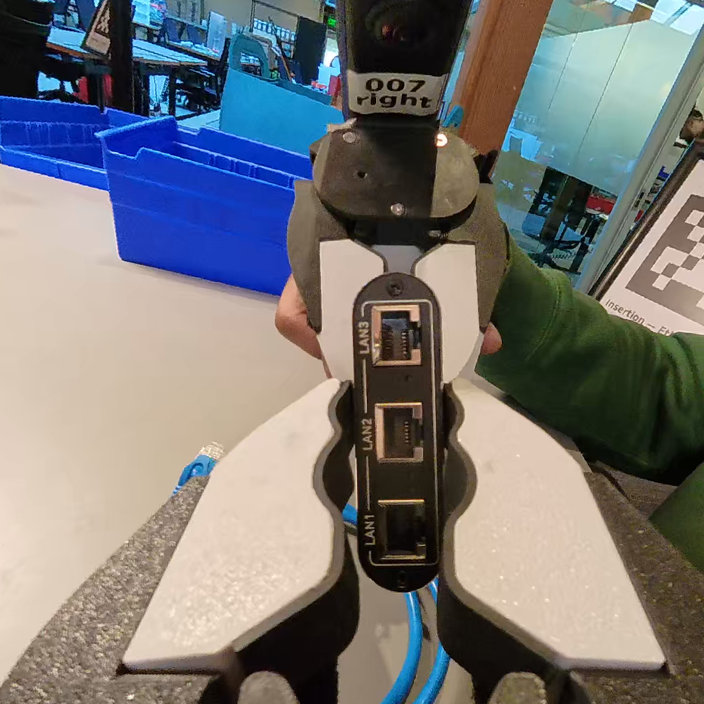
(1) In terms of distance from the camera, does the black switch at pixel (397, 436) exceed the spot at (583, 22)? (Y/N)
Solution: N
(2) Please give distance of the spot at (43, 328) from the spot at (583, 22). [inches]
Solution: Around 201.5 in
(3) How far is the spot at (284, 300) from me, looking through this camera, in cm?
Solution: Around 25.4 cm
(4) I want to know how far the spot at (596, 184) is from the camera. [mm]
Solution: Around 3506 mm
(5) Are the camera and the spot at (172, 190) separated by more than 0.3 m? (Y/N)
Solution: Y
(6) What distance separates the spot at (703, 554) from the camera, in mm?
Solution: Around 310 mm
